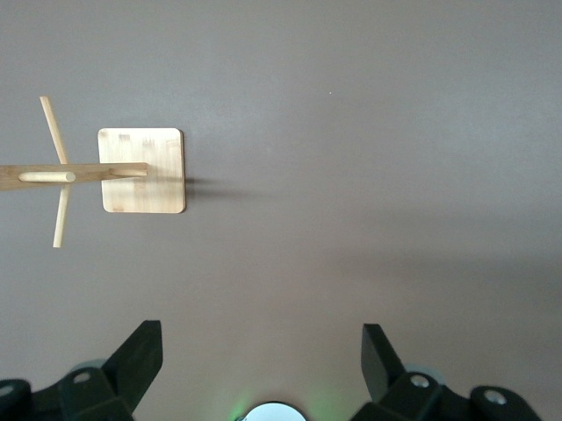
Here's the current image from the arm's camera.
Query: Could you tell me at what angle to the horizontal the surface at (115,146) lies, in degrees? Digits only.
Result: 1
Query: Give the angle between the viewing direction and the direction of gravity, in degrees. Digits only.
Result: 9
